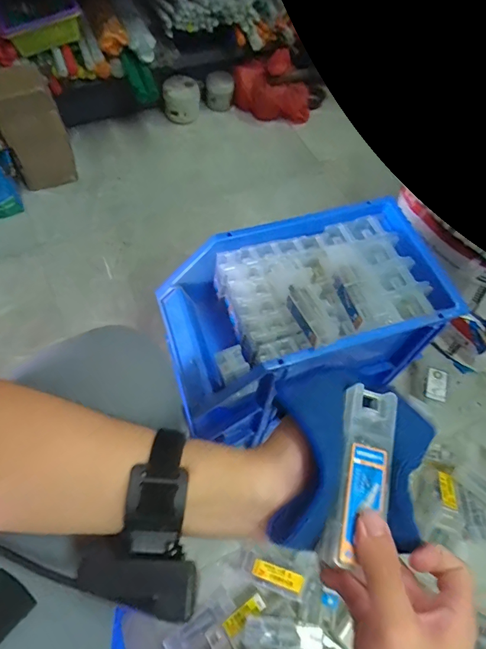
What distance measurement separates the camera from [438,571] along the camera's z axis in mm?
265

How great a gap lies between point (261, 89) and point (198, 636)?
1.244m

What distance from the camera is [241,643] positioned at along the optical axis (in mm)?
644

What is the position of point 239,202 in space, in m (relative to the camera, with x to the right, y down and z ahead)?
(-0.011, -0.341, 1.160)

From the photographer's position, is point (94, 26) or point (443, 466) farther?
point (94, 26)

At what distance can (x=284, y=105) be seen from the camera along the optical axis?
3.827ft

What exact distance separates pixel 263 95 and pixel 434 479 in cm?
103.9

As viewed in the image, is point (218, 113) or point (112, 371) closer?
point (112, 371)

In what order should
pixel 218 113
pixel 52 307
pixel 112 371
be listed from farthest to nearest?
1. pixel 218 113
2. pixel 52 307
3. pixel 112 371

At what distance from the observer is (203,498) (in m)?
0.257

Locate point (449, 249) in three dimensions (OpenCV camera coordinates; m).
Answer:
(0.382, -0.139, 0.770)

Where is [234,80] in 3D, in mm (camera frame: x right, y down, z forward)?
(-23, -662, 1127)

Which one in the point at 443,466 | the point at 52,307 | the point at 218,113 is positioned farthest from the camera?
the point at 218,113

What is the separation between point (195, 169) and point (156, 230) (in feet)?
0.837

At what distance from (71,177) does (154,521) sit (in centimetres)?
105.0

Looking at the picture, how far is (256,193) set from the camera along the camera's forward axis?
118.0cm

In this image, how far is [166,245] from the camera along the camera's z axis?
1.039m

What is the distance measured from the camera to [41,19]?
2.953 feet

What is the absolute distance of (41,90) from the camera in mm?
870

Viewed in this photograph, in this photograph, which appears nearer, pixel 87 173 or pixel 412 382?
pixel 412 382

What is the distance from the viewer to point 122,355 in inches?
13.69

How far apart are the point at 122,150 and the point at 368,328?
0.931 m

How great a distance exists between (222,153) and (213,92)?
6.28 inches
